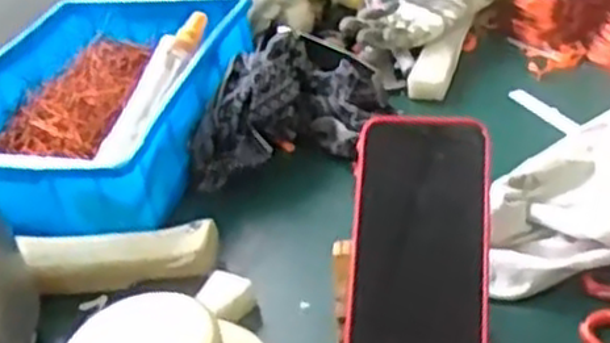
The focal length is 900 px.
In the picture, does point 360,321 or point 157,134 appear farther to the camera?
point 157,134

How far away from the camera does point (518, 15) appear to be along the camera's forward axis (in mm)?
897

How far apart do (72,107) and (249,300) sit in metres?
0.261

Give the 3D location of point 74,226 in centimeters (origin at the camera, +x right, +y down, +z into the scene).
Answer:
(-16.6, 3.9, 68.0)

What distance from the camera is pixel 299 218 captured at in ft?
2.267

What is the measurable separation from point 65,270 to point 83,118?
0.174 m

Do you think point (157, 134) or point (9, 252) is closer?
point (9, 252)

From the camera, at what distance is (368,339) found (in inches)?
20.27

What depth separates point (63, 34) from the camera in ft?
2.841

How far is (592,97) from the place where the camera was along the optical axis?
0.748 m

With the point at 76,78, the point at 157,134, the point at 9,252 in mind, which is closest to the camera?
the point at 9,252

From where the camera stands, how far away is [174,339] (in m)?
0.414

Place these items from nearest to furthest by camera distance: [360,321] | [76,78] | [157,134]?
[360,321]
[157,134]
[76,78]

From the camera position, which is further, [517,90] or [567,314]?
[517,90]

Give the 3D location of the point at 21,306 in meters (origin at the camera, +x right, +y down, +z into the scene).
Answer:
(-0.180, 0.086, 0.607)

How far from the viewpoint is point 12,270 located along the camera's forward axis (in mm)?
601

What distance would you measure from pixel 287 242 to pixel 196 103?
149 mm

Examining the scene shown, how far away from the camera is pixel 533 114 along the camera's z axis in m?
0.741

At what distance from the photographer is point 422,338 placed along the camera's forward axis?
51.0 cm

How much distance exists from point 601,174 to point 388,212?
209 millimetres

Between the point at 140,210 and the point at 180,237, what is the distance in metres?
0.052

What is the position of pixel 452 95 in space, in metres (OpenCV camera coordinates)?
(0.133, -0.068, 0.802)

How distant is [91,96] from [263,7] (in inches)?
8.06
